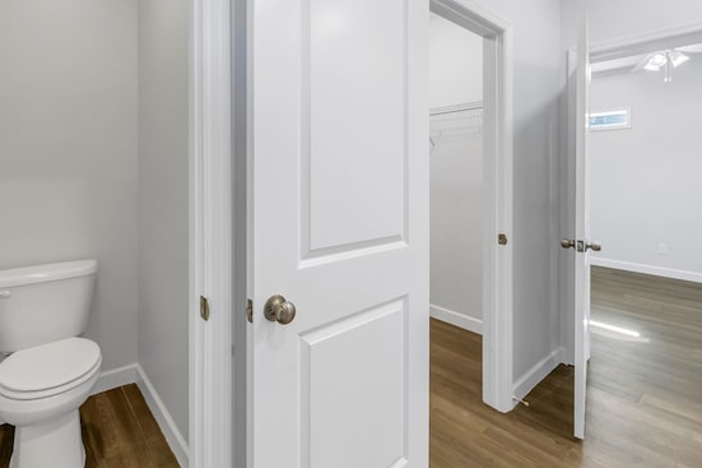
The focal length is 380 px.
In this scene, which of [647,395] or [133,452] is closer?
[133,452]

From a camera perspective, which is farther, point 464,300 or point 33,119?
point 464,300

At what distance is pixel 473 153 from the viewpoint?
308 cm

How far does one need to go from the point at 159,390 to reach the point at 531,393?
6.69 ft

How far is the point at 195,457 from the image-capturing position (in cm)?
104

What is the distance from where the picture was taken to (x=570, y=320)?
2517mm

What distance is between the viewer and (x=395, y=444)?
132cm

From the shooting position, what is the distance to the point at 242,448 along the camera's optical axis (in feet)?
3.57

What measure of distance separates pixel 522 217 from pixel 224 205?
1.75m

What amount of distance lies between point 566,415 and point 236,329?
1867 mm

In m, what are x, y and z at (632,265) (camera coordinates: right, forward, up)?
(3.71, 4.96, -0.42)

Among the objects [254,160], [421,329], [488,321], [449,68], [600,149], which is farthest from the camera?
[600,149]

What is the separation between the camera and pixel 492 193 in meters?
2.02

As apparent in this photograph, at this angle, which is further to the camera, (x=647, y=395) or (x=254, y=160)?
(x=647, y=395)

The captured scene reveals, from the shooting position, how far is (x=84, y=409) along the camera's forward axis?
2055mm

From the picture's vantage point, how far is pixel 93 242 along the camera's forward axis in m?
2.14

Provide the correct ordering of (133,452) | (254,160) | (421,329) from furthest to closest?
(133,452), (421,329), (254,160)

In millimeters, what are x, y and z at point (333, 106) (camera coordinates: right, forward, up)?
(-49, 1050, 354)

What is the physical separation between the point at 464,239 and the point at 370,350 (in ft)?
7.25

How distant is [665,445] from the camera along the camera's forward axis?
176cm

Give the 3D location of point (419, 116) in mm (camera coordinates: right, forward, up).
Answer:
(242, 1323, 412)

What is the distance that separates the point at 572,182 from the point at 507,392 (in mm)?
1345

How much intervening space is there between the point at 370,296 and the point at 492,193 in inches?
45.5
